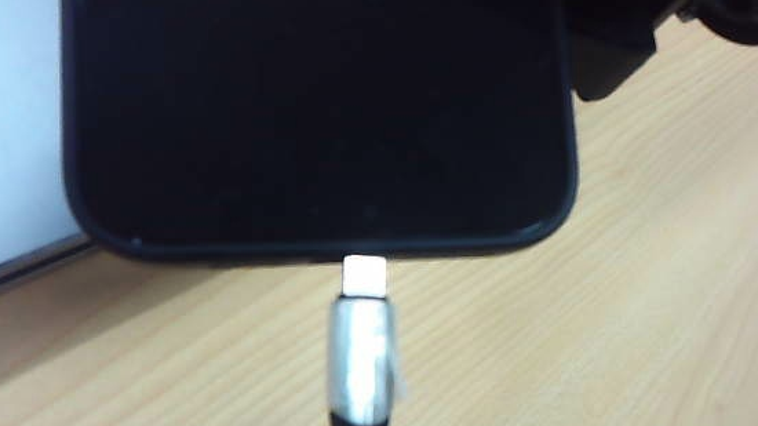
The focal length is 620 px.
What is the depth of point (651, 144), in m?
0.342
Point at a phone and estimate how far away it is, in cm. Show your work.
Location: (319, 97)
Opposite edges: (62, 108), (571, 108)
Apparent size = 571 − 62 = 509 px
True size ≈ 7.7 cm
Depth = focal length × true size / apparent size = 620 × 7.7 / 509 = 9.4 cm
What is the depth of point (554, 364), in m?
0.231
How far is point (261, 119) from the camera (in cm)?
9.4
